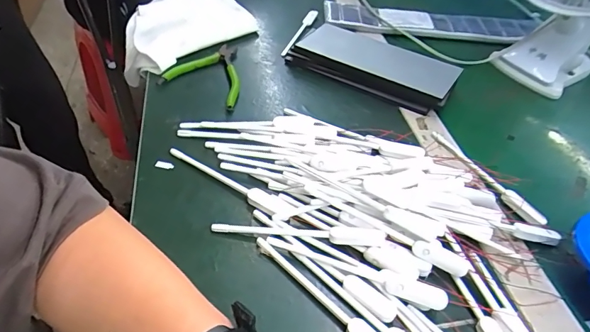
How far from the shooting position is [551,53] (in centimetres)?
55.9

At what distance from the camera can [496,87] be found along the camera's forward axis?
1.868ft

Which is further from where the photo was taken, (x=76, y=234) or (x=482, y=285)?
(x=482, y=285)

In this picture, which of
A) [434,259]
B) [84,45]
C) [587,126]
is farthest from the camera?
[84,45]

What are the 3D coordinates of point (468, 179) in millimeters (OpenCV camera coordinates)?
(168, 13, 405)

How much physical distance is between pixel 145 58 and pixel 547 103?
1.725 feet

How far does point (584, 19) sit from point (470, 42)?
0.150 metres

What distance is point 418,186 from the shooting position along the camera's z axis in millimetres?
376

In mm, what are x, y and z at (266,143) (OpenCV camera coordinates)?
(-29, -23, 426)

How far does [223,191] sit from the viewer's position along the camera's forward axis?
0.395 meters

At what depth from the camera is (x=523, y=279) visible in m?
0.342

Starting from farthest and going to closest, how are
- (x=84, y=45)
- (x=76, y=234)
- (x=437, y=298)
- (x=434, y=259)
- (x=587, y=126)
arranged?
(x=84, y=45) > (x=587, y=126) > (x=434, y=259) > (x=437, y=298) > (x=76, y=234)

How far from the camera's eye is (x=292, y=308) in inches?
12.42

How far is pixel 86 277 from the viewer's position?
24.6 centimetres

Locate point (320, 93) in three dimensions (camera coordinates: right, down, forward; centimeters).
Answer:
(3.2, -9.1, 52.3)

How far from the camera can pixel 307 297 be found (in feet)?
1.054

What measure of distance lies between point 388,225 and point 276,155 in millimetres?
133

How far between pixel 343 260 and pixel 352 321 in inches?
1.99

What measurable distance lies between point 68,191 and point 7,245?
0.162 feet

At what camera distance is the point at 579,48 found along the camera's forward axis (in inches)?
21.47

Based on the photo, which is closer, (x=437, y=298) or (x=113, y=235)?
(x=113, y=235)

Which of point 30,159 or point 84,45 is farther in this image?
point 84,45

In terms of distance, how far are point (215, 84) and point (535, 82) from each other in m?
0.419
